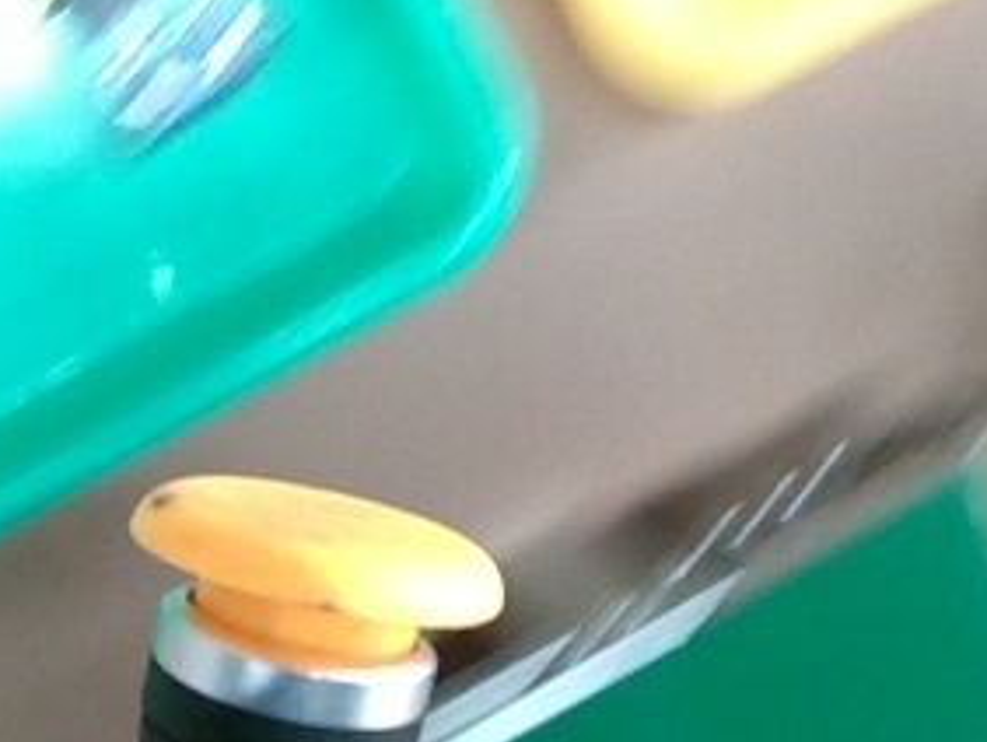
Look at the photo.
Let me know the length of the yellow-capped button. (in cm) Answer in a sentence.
Along its longest axis, the yellow-capped button measures 3.6 cm.
